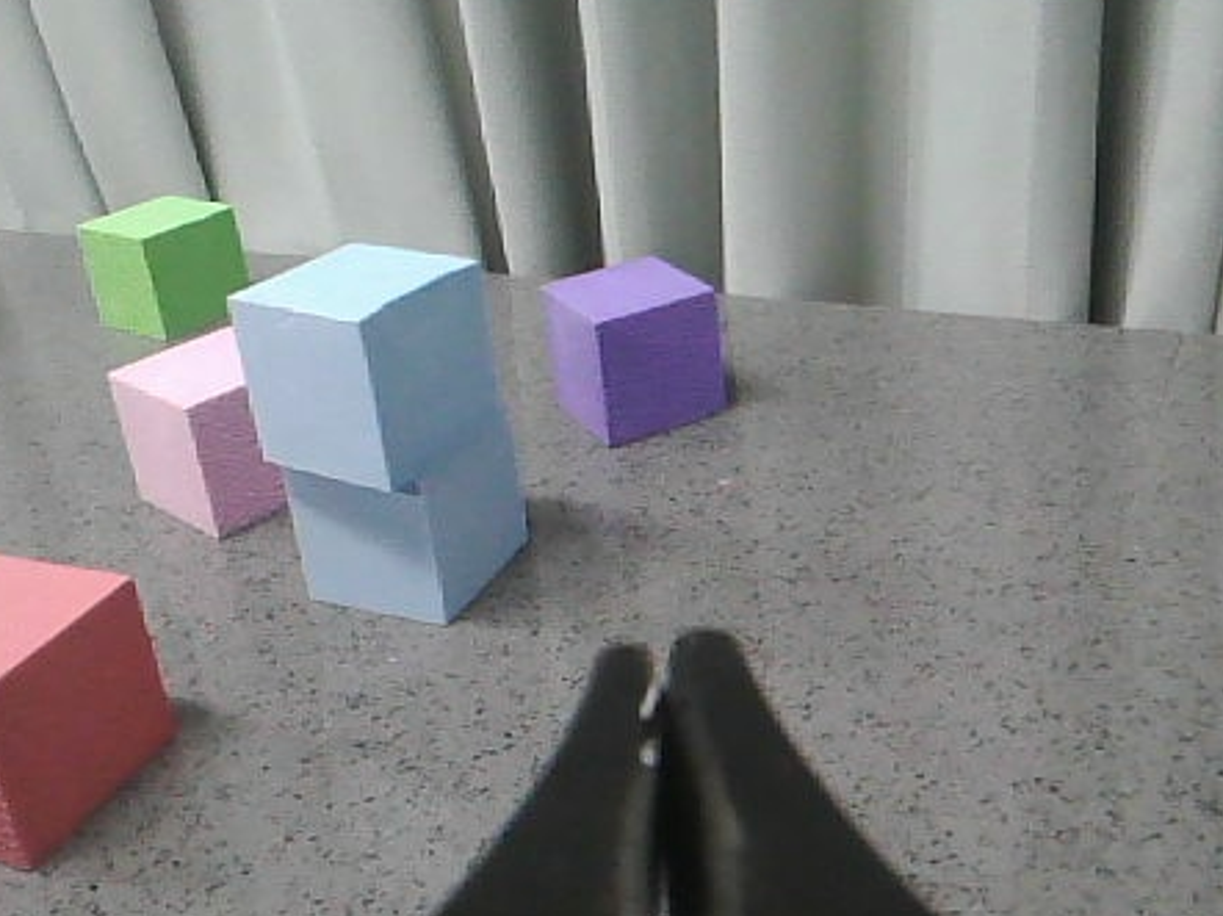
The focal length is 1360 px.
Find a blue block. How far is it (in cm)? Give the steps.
Position in the image: (366, 344)
Opposite edges: (249, 394), (489, 341)
Size in the image = sqrt((489 - 249)^2 + (394 - 341)^2) = 246 px
Actual size ≈ 8.3 cm
Distance from the camera = focal length * actual size / size in the image = 1360 * 8.3 / 246 = 45.9 cm
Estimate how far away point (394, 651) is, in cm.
47.0
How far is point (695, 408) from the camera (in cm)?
61.0
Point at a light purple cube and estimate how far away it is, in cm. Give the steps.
Position in the image: (635, 339)
Opposite edges: (617, 267), (658, 431)
Size in the image = sqrt((658 - 617)^2 + (431 - 267)^2) = 169 px
Actual size ≈ 7.7 cm
Distance from the camera = focal length * actual size / size in the image = 1360 * 7.7 / 169 = 62.0 cm
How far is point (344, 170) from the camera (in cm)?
84.0
